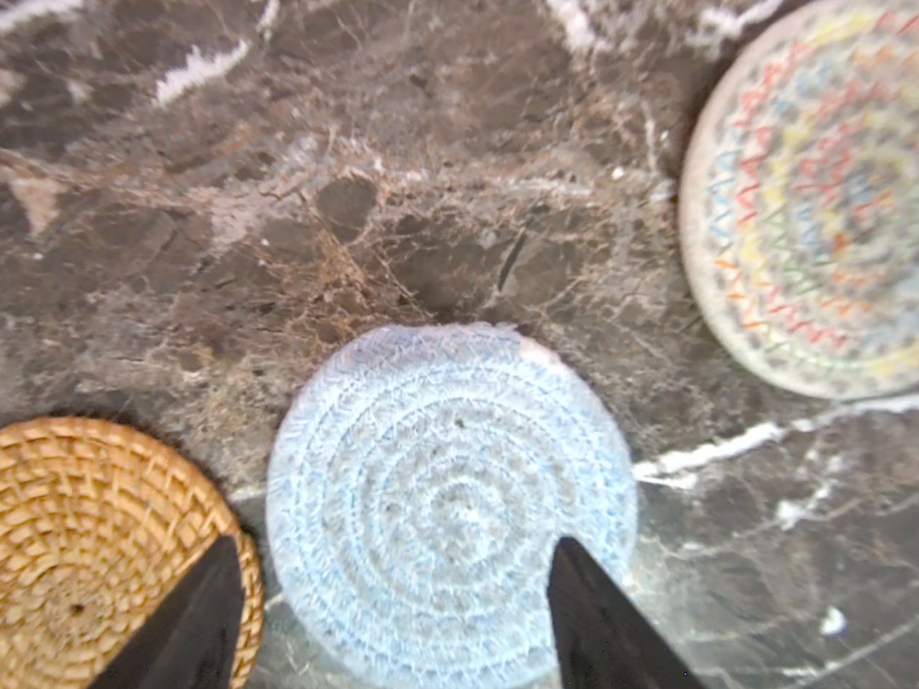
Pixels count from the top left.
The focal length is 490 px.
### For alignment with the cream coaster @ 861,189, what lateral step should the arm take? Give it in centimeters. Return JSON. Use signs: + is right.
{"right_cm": 13.3}

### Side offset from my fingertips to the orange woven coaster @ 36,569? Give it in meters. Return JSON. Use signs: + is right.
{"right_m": -0.099}

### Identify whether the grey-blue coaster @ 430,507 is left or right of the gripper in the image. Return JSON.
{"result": "right"}

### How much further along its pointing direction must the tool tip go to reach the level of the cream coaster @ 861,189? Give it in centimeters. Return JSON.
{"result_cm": 7.0}

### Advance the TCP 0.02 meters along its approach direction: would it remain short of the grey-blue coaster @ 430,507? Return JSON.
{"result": true}

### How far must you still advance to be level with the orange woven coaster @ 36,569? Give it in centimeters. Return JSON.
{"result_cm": 3.0}

